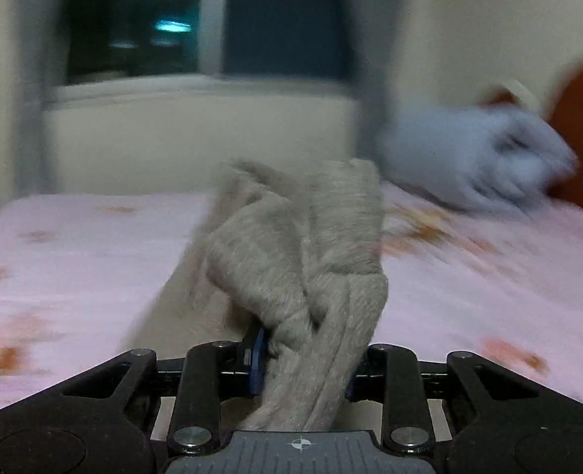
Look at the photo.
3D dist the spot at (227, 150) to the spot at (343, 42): 0.84 metres
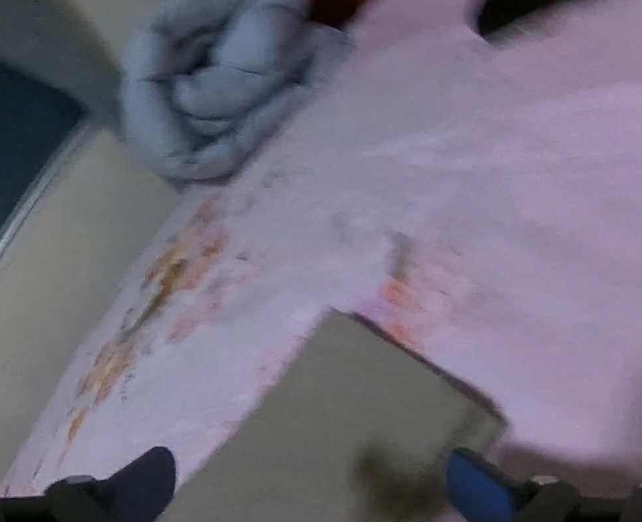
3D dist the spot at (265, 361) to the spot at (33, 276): 1.60 metres
